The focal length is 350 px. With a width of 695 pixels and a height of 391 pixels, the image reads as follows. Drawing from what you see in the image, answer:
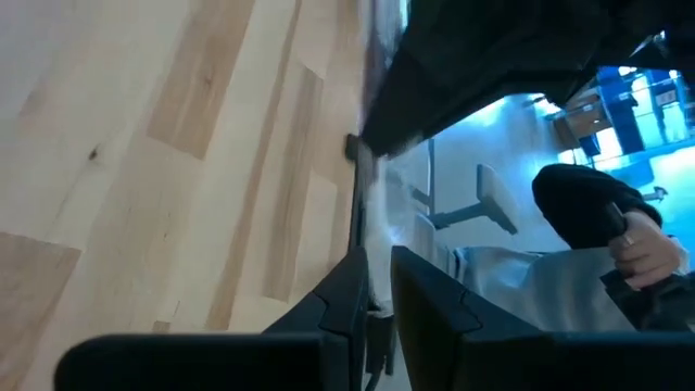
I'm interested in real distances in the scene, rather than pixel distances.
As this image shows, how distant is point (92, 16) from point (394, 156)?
0.198 meters

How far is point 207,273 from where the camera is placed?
8.47 inches

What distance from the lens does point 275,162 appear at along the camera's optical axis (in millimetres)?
276

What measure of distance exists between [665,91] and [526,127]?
54.33 inches

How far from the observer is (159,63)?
0.736 ft

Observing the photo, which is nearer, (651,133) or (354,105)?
(354,105)

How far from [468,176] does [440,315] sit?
261.3 centimetres

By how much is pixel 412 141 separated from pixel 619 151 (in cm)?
480.6

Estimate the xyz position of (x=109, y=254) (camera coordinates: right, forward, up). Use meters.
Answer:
(-0.124, 0.179, -0.029)

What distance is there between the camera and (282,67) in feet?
1.008

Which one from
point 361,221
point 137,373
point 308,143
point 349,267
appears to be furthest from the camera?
point 361,221

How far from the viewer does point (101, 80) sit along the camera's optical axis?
0.197 meters

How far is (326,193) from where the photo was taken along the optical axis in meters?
0.309

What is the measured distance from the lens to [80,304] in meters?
0.166

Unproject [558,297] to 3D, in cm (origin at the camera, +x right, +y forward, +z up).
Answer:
(37.7, 63.0, -17.7)

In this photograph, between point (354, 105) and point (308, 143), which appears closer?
point (308, 143)

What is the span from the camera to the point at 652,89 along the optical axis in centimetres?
366.7

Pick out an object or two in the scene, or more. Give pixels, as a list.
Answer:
- clear wrapper [377, 273]
- clear-wrapped toothbrush [375, 232]
